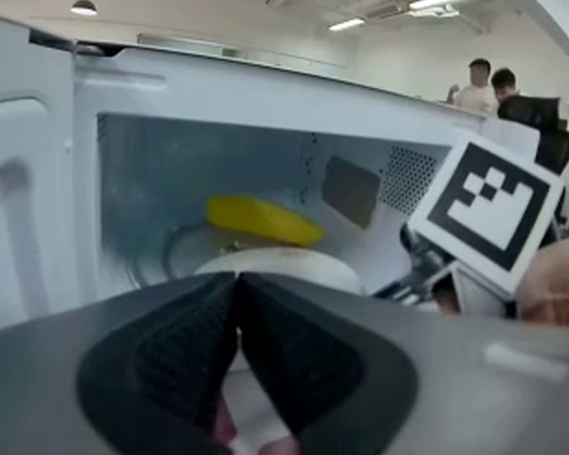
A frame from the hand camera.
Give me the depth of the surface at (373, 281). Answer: 33.6 cm
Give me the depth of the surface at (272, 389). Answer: 11.1 cm
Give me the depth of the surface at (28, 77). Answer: 5.0 cm
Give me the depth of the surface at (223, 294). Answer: 10.5 cm
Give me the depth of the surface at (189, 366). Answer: 9.0 cm
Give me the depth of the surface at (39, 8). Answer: 260.1 cm
